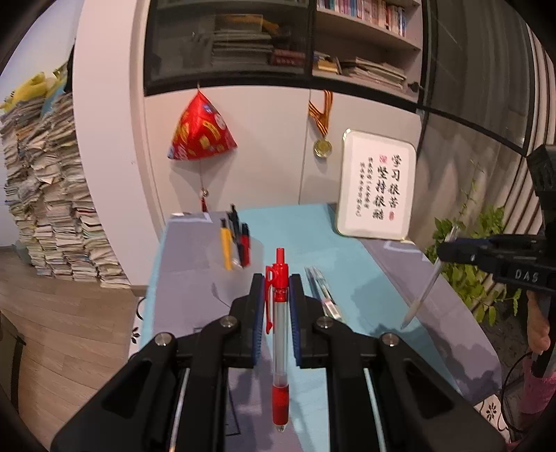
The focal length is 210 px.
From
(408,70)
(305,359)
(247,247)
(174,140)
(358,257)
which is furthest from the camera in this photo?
(408,70)

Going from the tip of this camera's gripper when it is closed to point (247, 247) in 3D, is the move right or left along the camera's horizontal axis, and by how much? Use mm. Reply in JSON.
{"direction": "left", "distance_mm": 45}

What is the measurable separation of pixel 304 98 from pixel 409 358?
0.70m

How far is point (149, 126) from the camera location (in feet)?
1.71

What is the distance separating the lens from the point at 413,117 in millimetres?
682

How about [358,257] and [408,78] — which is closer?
[358,257]

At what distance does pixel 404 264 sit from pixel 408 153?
262mm

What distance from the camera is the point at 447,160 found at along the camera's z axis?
67.1 centimetres

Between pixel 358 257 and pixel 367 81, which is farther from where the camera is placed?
pixel 367 81

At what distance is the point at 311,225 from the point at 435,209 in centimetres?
70.2

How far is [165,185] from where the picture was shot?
2.150 feet

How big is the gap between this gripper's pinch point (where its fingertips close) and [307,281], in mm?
244

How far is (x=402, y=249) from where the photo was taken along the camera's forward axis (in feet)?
1.45

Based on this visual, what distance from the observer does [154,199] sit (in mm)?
665

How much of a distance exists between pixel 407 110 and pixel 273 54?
1.906 ft

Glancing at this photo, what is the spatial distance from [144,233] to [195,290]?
0.51m

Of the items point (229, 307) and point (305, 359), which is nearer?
point (305, 359)

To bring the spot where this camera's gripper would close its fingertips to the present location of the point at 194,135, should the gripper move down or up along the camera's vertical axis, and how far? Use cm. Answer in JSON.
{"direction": "up", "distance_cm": 24.9}

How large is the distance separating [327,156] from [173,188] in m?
0.56

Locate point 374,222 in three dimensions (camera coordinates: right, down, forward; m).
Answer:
(0.221, -0.012, 0.461)

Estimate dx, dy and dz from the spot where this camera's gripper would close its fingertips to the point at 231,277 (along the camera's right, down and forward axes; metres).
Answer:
(-0.061, 0.030, 0.131)

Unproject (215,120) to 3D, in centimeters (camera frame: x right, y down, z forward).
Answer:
(-16.9, -28.3, 49.5)

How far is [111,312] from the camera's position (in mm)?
731

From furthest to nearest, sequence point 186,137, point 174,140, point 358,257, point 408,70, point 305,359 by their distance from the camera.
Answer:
point 408,70, point 174,140, point 186,137, point 358,257, point 305,359

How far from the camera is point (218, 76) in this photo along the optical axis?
497 mm

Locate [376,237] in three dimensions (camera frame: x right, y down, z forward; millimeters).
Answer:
(229, 24, 467)

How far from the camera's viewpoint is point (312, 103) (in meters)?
0.60
